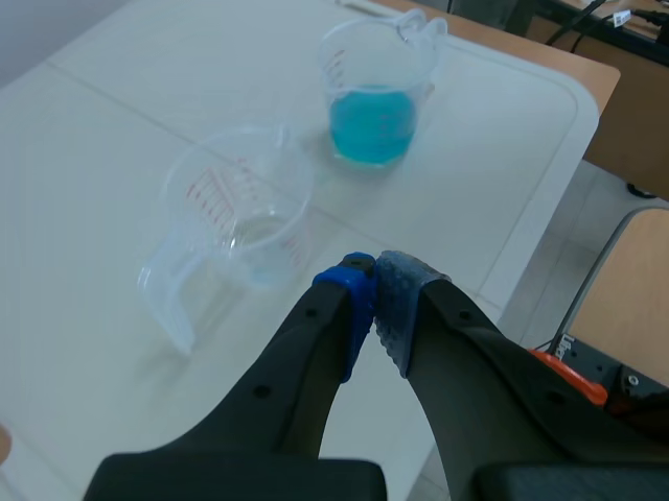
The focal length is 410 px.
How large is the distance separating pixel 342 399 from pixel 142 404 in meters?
0.133

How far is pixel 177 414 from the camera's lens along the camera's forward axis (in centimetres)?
26.7

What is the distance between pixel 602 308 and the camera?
1.588 feet

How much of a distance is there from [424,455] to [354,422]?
47mm

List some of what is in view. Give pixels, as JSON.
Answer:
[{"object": "clear beaker", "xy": [238, 213]}]

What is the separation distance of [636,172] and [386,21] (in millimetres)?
942

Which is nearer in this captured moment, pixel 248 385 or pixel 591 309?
pixel 248 385

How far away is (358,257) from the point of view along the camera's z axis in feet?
0.422

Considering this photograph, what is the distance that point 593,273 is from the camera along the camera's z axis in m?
0.506

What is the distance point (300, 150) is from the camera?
37.5cm

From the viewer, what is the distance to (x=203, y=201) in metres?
0.348

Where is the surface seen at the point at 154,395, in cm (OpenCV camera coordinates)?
(-12.3, 9.2, 27.4)

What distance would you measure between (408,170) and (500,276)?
0.120 meters

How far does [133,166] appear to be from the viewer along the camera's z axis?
0.375 m

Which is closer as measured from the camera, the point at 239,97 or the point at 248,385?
the point at 248,385

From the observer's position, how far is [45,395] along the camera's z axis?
0.276 meters

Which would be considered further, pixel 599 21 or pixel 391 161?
pixel 599 21

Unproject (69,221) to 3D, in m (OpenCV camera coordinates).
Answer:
(-0.229, -0.032, 0.347)
